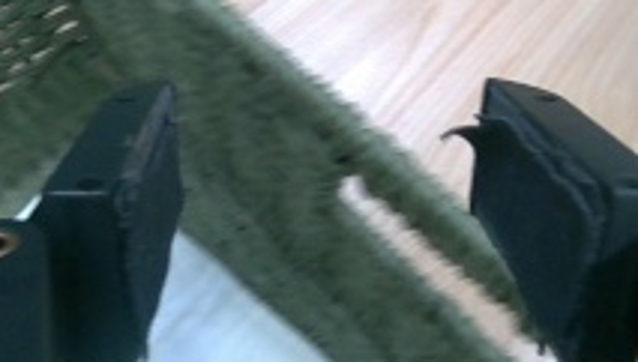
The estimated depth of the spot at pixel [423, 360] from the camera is 20cm.
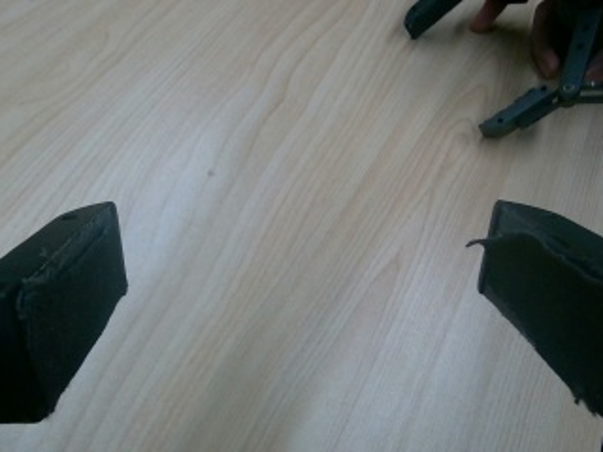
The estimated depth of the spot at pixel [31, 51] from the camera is 25cm.
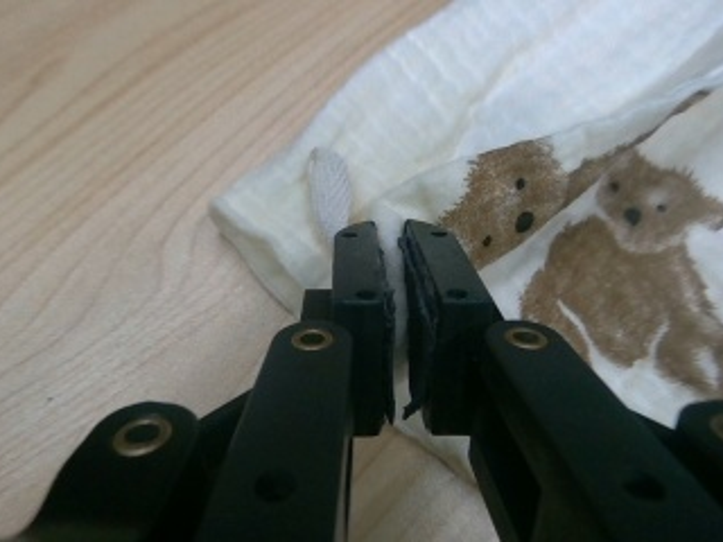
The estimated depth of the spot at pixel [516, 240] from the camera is 12cm.
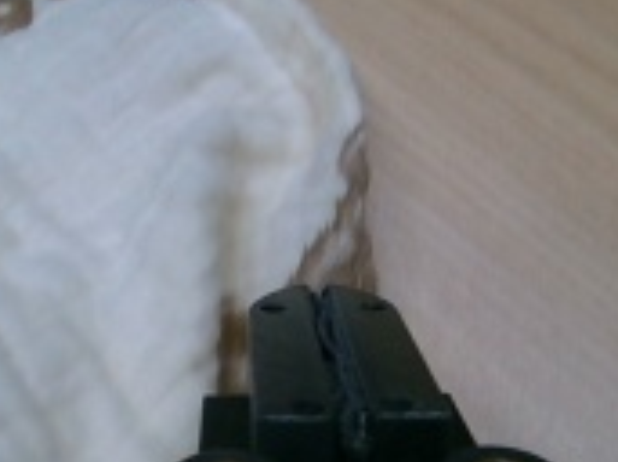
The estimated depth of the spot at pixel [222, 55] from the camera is 19cm.
